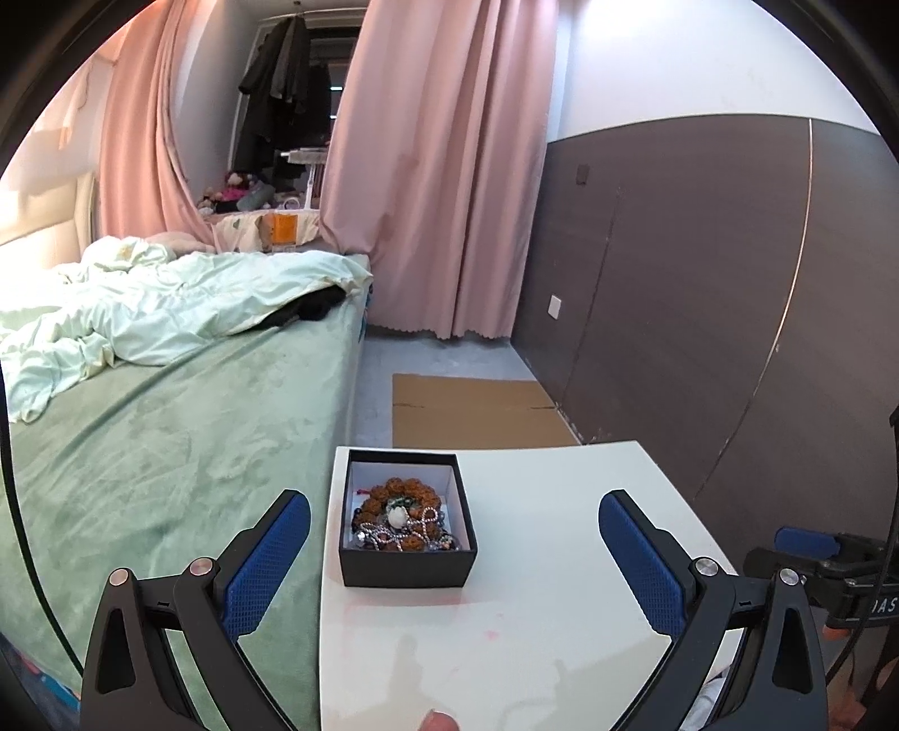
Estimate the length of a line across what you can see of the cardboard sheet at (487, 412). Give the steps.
Physical span ~ 66.6 cm
Edges: (392, 410), (560, 415)
Apparent span = sqrt((560 - 392)**2 + (415 - 410)**2) = 168 px
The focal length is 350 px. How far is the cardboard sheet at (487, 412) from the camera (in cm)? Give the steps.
Depth = focal length * physical span / apparent span = 350 * 66.6 / 168 = 138.7 cm
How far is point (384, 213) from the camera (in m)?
1.431
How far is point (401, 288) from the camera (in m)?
1.620
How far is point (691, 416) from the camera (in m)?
0.718
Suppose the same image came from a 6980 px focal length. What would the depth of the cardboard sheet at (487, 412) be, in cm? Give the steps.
Depth = focal length * physical span / apparent span = 6980 * 66.6 / 168 = 2767.1 cm
